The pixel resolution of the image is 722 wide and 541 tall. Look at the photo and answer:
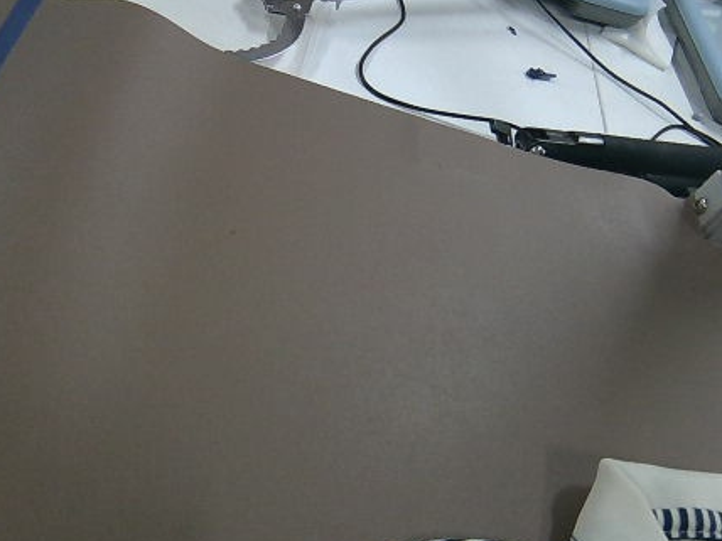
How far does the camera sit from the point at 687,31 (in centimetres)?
79.7

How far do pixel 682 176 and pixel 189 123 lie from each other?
0.367 m

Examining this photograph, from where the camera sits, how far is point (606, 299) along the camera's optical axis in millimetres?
387

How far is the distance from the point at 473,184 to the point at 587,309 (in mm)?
85

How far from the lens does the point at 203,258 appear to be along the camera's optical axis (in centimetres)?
31.9

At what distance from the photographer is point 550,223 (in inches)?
16.03

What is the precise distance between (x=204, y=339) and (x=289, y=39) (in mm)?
346

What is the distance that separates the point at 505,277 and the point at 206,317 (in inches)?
5.75

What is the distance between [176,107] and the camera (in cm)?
36.7

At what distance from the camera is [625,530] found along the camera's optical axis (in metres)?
0.292

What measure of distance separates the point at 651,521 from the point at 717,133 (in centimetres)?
53.3

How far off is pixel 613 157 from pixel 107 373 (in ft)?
1.299

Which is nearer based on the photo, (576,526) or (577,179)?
(576,526)

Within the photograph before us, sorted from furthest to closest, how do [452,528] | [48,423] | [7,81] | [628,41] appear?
[628,41]
[7,81]
[452,528]
[48,423]

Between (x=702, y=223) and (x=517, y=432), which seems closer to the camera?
(x=517, y=432)

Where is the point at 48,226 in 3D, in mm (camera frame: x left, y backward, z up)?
(122, -303, 17)

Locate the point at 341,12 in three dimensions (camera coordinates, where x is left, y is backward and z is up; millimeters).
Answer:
(16, -652, 212)

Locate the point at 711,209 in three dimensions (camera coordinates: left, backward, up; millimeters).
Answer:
(-189, -432, 33)

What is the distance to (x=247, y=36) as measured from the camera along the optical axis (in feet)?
1.924

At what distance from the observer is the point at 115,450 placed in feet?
0.847

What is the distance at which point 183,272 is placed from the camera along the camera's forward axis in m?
0.312

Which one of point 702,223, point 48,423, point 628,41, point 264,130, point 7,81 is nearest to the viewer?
point 48,423

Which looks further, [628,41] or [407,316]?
[628,41]
